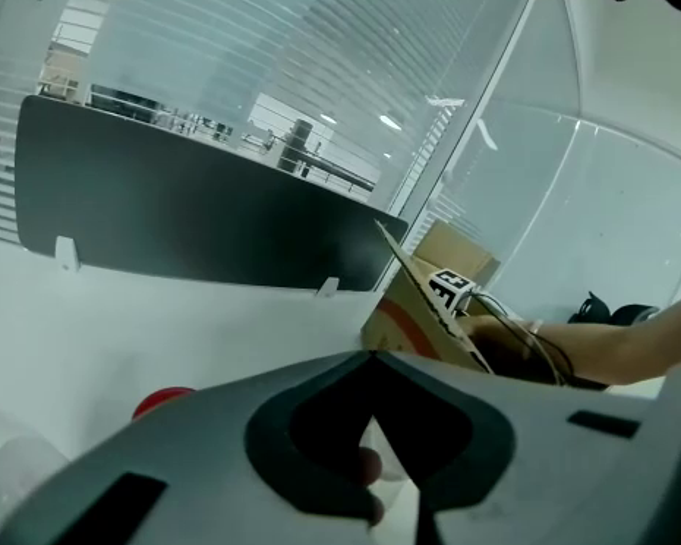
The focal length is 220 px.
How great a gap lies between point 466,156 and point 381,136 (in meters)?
0.347

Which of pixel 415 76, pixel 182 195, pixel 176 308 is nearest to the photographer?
pixel 182 195

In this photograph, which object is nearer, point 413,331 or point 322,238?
point 413,331

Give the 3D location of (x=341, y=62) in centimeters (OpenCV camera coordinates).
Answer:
(-1.0, -40.3, 31.4)

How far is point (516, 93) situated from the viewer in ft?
1.609

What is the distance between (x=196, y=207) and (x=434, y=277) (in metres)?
0.405

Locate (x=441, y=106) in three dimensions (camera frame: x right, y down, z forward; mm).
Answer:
(261, -437, 442)

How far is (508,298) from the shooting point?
1.344 m

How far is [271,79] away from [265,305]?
1.390 ft

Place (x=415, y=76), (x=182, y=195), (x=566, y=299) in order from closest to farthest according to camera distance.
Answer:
(x=182, y=195) → (x=415, y=76) → (x=566, y=299)

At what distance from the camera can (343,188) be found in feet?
1.634

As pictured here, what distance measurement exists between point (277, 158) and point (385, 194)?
0.300 metres

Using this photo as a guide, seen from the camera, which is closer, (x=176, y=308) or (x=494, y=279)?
(x=176, y=308)

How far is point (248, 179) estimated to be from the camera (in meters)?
0.323

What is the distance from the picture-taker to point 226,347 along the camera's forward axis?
324 millimetres

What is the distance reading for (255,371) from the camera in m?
0.318

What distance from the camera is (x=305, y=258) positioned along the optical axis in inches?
18.59

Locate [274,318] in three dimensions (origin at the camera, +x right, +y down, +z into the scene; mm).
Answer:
(-126, 89, 422)

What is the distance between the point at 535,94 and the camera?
0.529 meters

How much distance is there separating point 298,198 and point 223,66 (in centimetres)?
26.8

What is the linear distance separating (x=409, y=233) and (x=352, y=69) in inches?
17.98

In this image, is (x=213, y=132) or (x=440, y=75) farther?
(x=440, y=75)

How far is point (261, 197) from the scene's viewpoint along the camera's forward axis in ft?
1.148
